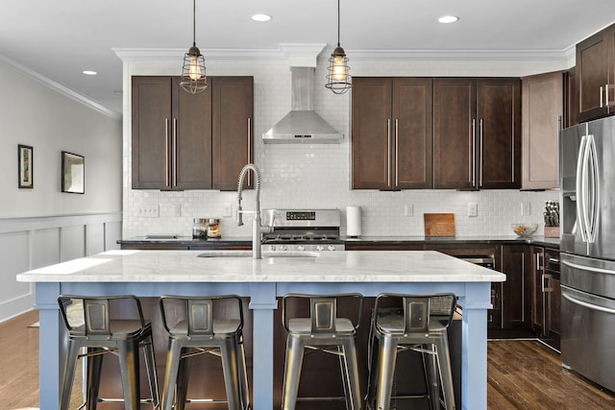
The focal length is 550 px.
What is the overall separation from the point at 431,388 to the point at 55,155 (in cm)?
579

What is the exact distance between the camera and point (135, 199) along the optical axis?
220 inches

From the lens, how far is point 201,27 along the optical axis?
15.6 ft

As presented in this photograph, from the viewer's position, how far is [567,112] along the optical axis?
506 cm

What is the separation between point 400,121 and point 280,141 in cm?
119

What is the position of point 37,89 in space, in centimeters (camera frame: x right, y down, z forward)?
(-318, -136, 649)

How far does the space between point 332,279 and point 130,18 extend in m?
3.12

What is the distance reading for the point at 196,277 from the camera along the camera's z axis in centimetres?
257

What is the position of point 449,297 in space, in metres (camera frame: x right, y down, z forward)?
(0.74, 0.48, 2.86)

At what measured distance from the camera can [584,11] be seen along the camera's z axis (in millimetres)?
4336

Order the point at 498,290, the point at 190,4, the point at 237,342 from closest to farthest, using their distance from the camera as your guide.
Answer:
the point at 237,342, the point at 190,4, the point at 498,290

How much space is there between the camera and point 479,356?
8.97 ft

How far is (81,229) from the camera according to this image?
7785 mm

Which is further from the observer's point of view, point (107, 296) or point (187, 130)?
point (187, 130)

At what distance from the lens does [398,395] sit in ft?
9.82

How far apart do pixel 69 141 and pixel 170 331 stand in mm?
5657

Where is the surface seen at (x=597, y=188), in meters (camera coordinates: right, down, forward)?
(1.95, -0.11, 3.70)

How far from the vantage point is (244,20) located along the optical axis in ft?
15.0

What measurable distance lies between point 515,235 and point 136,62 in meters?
4.22

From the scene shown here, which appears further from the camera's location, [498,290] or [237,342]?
[498,290]

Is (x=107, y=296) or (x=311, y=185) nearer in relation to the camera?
(x=107, y=296)

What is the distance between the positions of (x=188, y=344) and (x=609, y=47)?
11.7 ft

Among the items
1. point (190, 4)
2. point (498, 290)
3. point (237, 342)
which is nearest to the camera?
point (237, 342)
